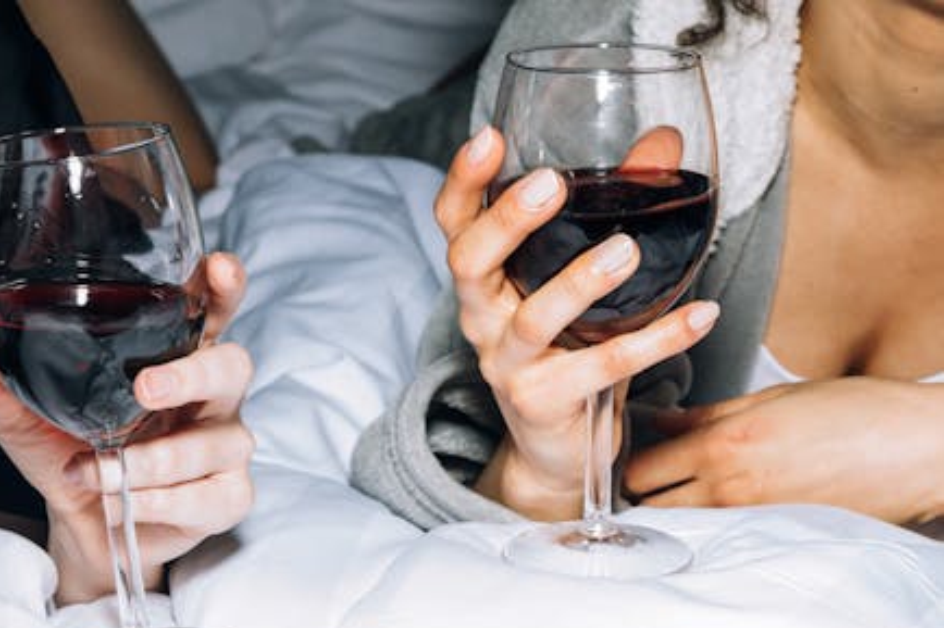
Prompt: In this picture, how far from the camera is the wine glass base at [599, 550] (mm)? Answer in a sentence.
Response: The depth is 826 millimetres.

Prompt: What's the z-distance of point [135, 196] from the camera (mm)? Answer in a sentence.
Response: It's about 735 millimetres away.

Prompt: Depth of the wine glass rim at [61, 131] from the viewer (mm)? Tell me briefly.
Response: Looks like 770 millimetres.

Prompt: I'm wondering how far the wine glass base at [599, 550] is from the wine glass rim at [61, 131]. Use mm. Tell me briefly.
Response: Roughly 247 millimetres in a straight line.

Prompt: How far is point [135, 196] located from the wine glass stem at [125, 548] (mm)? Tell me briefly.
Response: Just about 158 millimetres.

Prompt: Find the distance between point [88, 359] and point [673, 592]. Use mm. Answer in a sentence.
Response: I'd say 211 millimetres.

